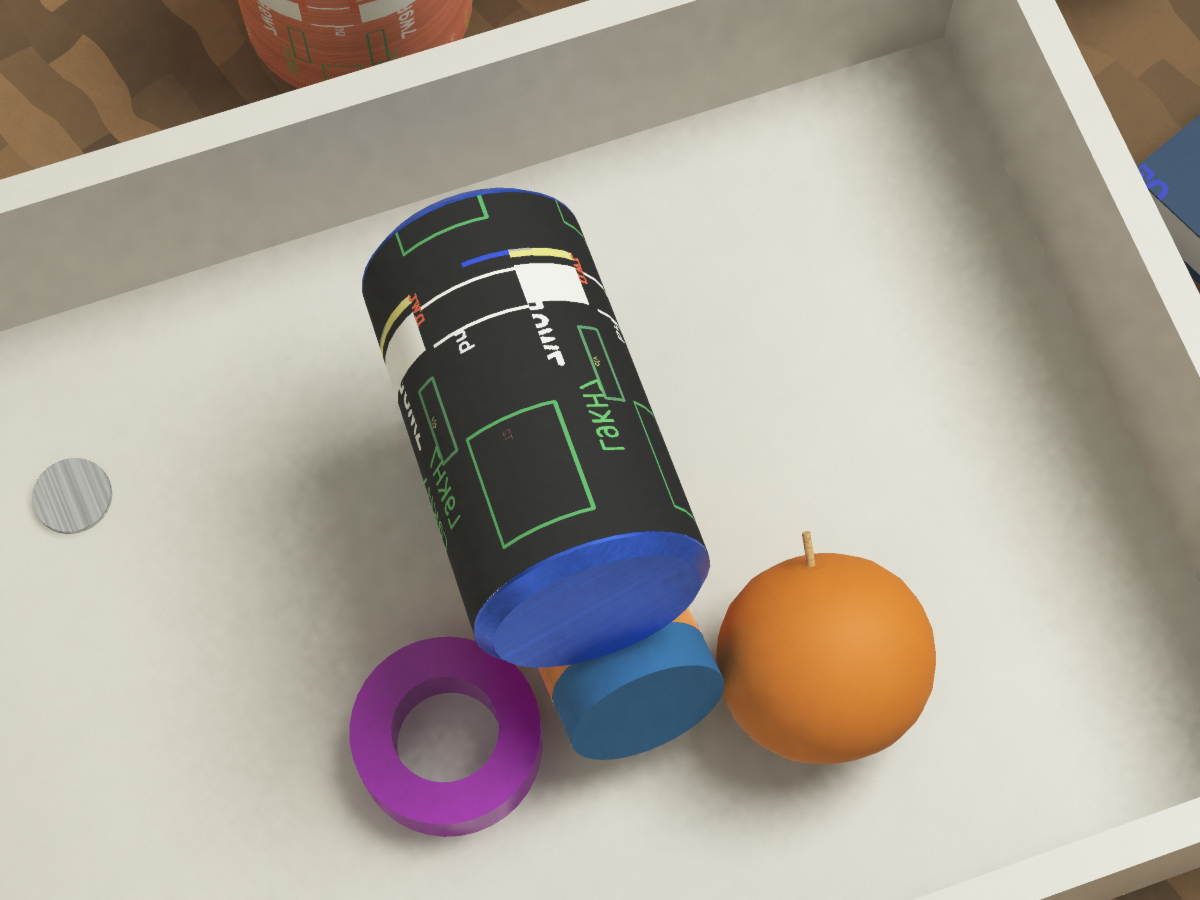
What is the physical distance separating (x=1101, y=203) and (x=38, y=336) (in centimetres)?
34.2

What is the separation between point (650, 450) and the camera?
58.1 centimetres

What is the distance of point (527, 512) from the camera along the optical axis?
22.11 inches

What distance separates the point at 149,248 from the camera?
2.302 feet

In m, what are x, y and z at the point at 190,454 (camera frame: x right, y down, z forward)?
(-0.131, 0.001, 0.702)

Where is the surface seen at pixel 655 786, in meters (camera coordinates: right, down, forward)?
(0.017, 0.102, 0.662)

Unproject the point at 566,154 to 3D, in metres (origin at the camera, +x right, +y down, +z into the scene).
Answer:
(-0.011, -0.100, 0.739)

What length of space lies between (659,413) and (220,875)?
19.9 cm

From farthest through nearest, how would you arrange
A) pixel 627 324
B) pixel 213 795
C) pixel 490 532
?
pixel 627 324, pixel 213 795, pixel 490 532

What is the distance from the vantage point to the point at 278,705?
0.672 meters

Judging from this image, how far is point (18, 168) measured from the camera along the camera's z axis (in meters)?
0.743

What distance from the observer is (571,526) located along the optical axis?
55.7cm

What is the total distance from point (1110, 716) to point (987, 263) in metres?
0.156

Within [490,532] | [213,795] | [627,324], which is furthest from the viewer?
[627,324]

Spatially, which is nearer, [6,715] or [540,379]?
[540,379]

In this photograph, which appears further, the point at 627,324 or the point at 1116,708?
the point at 627,324

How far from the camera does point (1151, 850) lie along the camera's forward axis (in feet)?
1.910

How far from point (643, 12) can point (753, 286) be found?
0.329 ft

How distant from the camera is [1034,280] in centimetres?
72.1

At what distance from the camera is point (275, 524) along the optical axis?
69.3 centimetres

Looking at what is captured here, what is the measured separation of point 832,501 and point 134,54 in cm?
28.8

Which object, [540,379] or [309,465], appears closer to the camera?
[540,379]

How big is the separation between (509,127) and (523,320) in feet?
0.462
